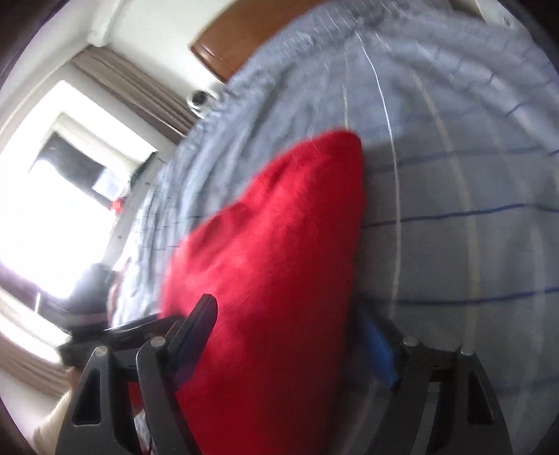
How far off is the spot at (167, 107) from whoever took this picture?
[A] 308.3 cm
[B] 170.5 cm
B

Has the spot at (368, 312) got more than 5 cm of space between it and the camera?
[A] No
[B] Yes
B

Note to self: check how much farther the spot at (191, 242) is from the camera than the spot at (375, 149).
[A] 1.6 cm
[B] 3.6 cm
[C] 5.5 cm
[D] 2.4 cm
C

